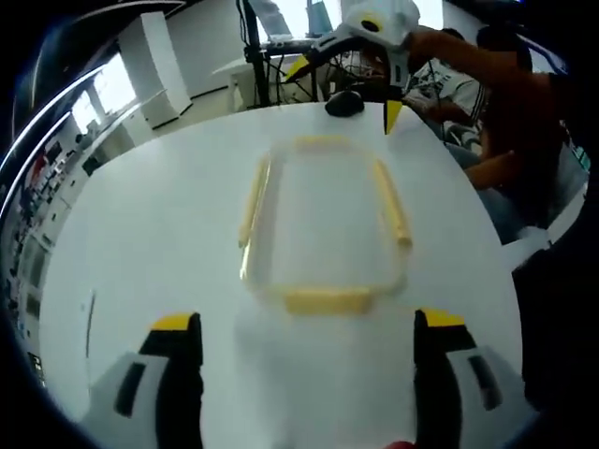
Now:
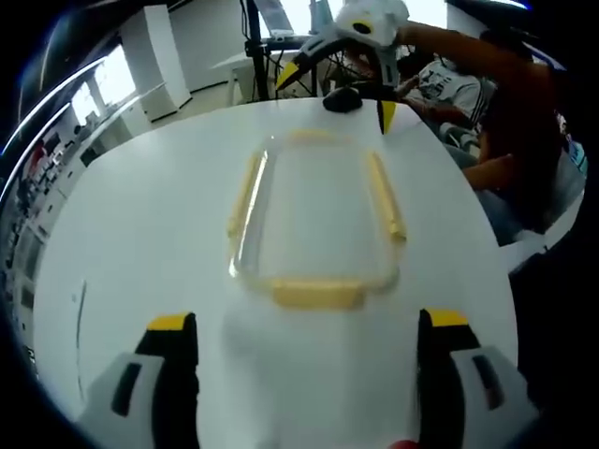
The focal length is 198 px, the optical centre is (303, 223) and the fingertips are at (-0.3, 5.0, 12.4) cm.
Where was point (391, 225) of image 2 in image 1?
[398, 231]
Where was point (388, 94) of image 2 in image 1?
[396, 94]
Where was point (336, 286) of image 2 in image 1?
[345, 293]
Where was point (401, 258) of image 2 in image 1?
[408, 263]
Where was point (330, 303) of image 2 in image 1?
[340, 309]
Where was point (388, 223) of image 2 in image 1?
[395, 228]
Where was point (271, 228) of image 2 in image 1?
[281, 237]
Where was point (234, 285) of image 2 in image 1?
[245, 293]
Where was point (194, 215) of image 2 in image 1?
[202, 225]
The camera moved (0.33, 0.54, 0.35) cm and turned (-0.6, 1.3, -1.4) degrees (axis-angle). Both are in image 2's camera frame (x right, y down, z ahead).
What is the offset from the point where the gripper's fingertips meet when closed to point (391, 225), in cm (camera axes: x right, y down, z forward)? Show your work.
In image 1: (398, 231)
Lens distortion: small
Corrected for the turn = (398, 231) rotated by (0.6, -1.3, 1.4) degrees = (392, 231)
Disparity in y = 231 - 225 = 6 px, too small to triangulate
Estimated depth ≈ 16.5 cm
Right of the camera ≈ 7.9 cm
Down from the camera ≈ 0.2 cm
From the fingertips = (right, down, depth) - fingertips = (7.9, 0.2, 16.5) - (-0.3, 5.0, 12.4) = (8.2, -4.8, 4.1) cm
Between the fingers? no
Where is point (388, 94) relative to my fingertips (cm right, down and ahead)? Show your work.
In image 1: (396, 94)
Lens distortion: too large to triangulate
Estimated depth ≈ 20.8 cm
Right of the camera ≈ 11.5 cm
Down from the camera ≈ -17.5 cm
From the fingertips = (right, down, depth) - fingertips = (11.5, -17.5, 20.8) - (-0.3, 5.0, 12.4) = (11.8, -22.5, 8.4) cm
Between the fingers? no
